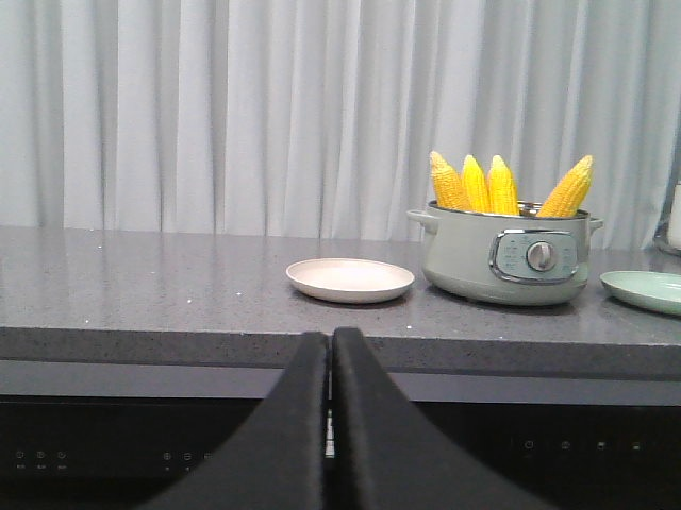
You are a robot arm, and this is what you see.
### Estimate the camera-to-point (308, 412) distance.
3.2 inches

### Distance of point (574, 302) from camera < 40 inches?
yes

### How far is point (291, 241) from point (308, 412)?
43.2 inches

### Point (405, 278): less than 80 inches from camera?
yes

